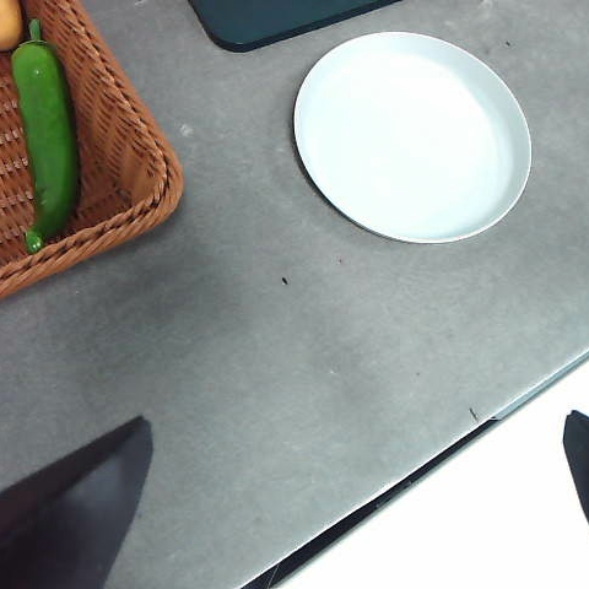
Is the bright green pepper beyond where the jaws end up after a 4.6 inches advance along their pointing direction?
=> yes
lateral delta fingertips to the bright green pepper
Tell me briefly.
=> It comes to 7.8 inches to the left.
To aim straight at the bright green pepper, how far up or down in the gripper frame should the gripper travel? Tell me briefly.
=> Nudge it 1.5 inches up.
